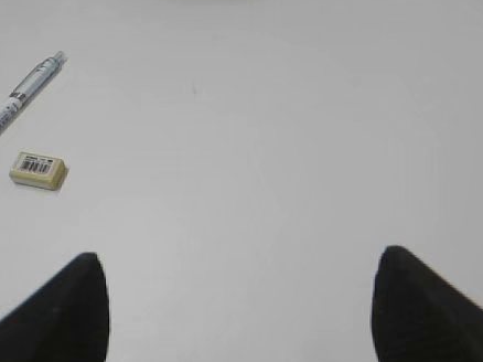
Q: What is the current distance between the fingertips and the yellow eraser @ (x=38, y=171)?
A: About 303 millimeters straight-line.
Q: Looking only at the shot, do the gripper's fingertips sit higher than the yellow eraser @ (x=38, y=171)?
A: No.
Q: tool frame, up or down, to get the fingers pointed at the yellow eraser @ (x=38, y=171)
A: Move down.
